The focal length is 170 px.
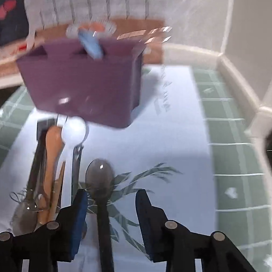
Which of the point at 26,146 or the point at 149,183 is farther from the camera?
the point at 26,146

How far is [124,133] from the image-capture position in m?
0.231

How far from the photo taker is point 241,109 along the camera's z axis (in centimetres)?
25.3

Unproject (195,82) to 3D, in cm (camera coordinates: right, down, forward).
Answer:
(12.3, -11.0, 31.2)

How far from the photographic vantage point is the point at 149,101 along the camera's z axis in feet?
0.915

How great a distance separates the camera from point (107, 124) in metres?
0.234

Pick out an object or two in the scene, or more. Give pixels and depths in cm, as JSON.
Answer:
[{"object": "glossy metal spoon", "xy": [100, 176], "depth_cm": 18.1}, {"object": "smooth wooden spoon", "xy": [52, 156], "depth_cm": 19.7}]

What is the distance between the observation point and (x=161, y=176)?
19.1 centimetres

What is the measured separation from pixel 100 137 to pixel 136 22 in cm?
27.1

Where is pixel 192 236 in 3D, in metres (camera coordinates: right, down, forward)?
(0.031, 0.050, 0.070)

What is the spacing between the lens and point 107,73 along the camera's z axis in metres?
0.172

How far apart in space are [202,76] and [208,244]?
1.093 ft

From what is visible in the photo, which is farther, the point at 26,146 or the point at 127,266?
the point at 26,146

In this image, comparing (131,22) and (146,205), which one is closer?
(146,205)

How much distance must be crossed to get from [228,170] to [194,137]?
0.068 metres

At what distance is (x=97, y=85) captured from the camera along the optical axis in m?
0.187

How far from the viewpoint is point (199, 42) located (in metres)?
0.325

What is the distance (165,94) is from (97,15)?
232 mm
